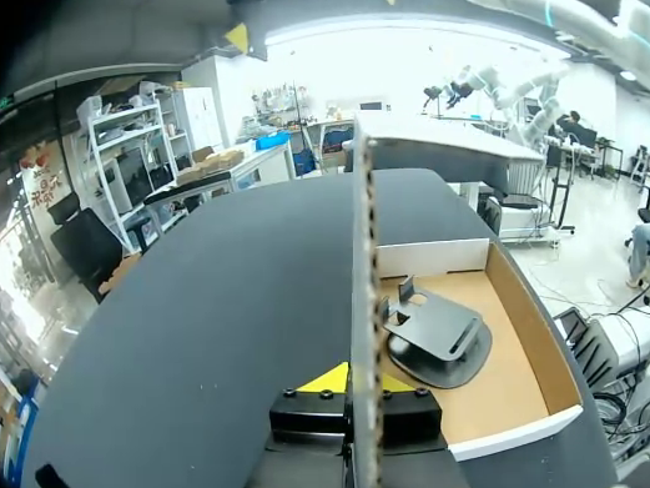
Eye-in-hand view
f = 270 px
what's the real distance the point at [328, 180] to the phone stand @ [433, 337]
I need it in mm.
Around 552 mm, point to point.
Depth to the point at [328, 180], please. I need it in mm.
Depth: 678 mm.
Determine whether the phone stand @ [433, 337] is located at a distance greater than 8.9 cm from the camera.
Yep.
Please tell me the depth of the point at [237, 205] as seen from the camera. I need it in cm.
That's 64.8 cm.
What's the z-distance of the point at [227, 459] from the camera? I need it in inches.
Close to 5.4 in.
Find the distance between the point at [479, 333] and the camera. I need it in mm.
192 mm, roughly.
